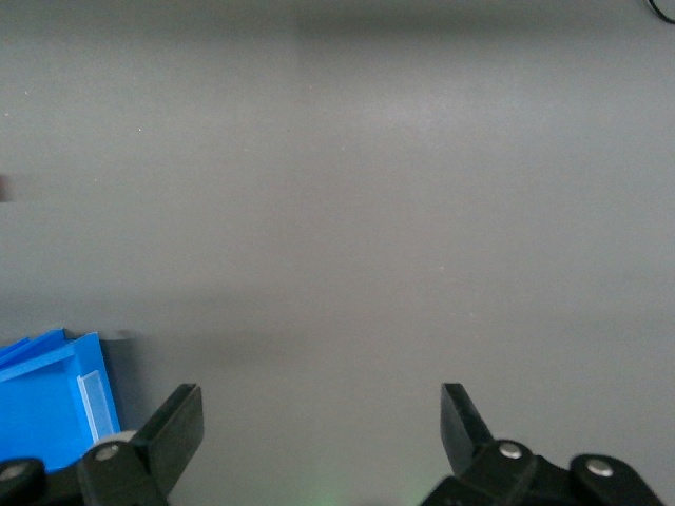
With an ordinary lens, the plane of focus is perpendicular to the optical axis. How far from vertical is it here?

approx. 78°

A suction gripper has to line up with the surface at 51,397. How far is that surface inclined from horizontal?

approx. 0°

